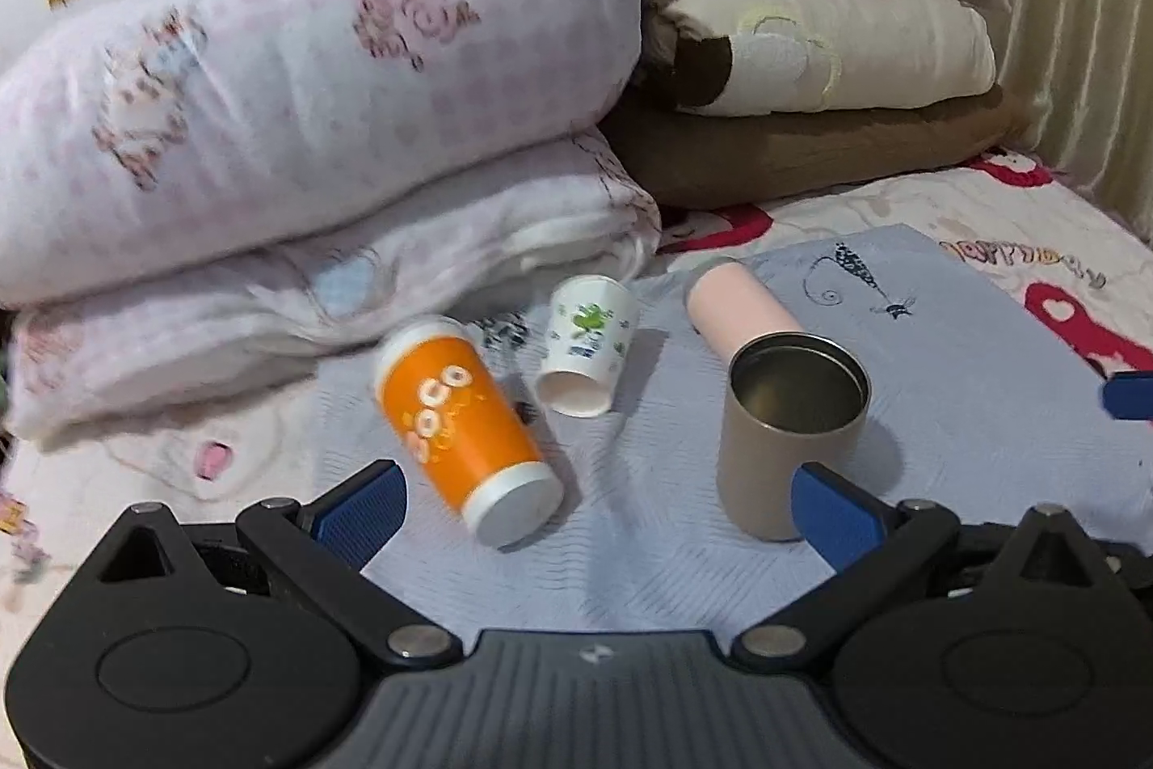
As the image shows it, is the grey-blue cloth at pixel x=990, y=377 left or right of the pink cup at pixel x=739, y=308? Answer: right
Toward which side of the frame must the grey-blue cloth at pixel x=990, y=377 be moved to get to the tan metal cup at pixel x=788, y=441? Say left or right. Answer: left
In the robot's view, is the orange cup at pixel x=464, y=433 narrower than 1 in? Answer: no
Moving the tan metal cup at pixel x=788, y=441 so it sits at the pink cup at pixel x=739, y=308: farther from the camera, or closer to the camera? Answer: farther
Direction check: does moving the grey-blue cloth at pixel x=990, y=377 to the small white paper cup at pixel x=586, y=344 mean going left or right in the image? Answer: left
Is the width of the small white paper cup at pixel x=586, y=344 too great for fingers that open to 3.4 in? Answer: no
